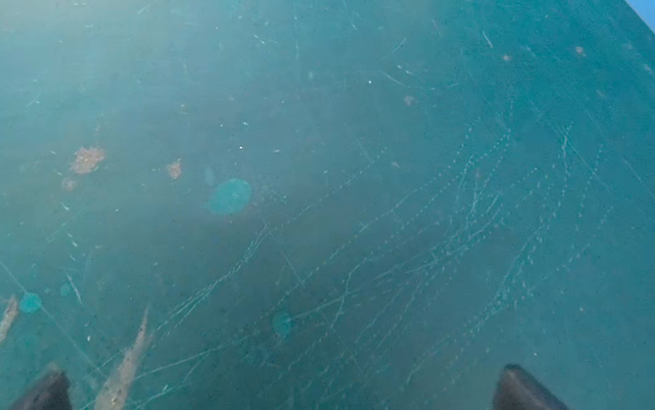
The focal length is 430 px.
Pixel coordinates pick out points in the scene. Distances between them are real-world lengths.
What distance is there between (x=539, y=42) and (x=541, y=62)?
1.4 cm

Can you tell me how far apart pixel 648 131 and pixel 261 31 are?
19.7cm

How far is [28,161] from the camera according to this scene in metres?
0.181

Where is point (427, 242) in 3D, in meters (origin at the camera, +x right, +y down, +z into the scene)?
(0.040, 0.013, 0.189)

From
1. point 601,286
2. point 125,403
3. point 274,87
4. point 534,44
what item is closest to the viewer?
point 125,403

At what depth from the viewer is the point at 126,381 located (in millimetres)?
154

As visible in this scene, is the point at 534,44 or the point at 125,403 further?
the point at 534,44

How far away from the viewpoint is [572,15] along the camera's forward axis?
0.255 meters

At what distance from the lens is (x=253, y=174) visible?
19.2 cm

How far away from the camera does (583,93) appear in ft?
0.762

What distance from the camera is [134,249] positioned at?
17.2 centimetres

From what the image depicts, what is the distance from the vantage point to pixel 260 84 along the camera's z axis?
21.2 cm

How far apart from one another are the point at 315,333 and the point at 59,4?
21.9cm

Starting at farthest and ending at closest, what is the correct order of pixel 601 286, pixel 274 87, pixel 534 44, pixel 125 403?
pixel 534 44
pixel 274 87
pixel 601 286
pixel 125 403

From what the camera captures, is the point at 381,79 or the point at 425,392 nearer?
the point at 425,392

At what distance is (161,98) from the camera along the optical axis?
0.664 feet

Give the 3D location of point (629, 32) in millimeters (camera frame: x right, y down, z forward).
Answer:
(166, -92, 255)

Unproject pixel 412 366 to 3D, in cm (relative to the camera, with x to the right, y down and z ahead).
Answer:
(3.0, 5.4, 17.0)

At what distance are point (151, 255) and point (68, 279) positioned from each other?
0.033 metres

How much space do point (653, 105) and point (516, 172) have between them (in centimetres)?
8.7

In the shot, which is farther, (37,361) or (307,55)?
(307,55)

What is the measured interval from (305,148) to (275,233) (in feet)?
0.137

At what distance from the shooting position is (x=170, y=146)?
192 mm
